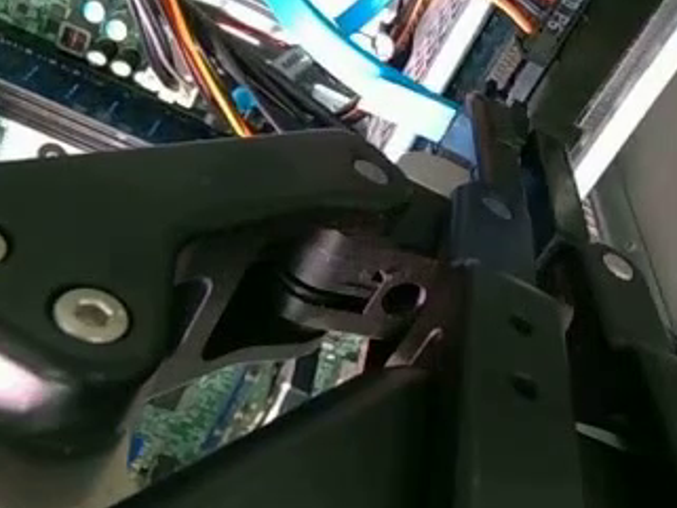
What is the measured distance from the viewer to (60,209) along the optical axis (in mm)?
83

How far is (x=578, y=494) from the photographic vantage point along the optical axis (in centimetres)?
7.2

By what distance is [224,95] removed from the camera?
0.912ft

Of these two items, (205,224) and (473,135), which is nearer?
(205,224)

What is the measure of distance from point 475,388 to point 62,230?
41 mm

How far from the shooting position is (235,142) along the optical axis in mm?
105

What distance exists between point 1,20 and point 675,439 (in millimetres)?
308

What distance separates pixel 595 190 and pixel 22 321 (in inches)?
10.69

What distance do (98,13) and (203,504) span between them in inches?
10.85

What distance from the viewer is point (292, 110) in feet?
0.887

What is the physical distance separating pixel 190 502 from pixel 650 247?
22.9 centimetres

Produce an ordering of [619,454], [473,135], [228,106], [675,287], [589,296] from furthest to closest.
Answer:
[228,106] → [675,287] → [473,135] → [589,296] → [619,454]

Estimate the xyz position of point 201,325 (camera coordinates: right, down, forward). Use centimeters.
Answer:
(-1.5, 0.8, 9.9)

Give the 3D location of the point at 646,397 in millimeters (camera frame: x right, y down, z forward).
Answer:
(35, 16, 91)

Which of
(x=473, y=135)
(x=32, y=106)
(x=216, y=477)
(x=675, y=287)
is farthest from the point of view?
(x=32, y=106)

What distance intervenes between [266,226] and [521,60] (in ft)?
0.298

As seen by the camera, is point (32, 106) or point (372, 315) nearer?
point (372, 315)

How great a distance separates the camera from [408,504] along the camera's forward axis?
7.4 centimetres

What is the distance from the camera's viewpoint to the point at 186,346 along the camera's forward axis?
0.097 meters

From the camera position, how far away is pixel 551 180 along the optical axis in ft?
0.455

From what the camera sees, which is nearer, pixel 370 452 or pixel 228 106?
pixel 370 452

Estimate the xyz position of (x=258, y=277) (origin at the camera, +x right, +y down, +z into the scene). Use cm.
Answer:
(-1.0, 0.3, 11.0)

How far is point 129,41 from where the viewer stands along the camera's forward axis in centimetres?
31.8
